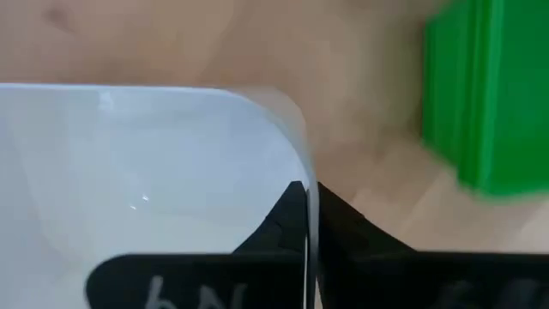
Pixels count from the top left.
1. What's the range from the camera to pixel (x=278, y=46)? In centimetres, please. Just the number.
18
2. What's the range from the camera to pixel (x=89, y=160)? In centimetres, please. Just the number.
19
3. What's the range from the camera to pixel (x=485, y=137)? In centimetres, please. Just the number.
14
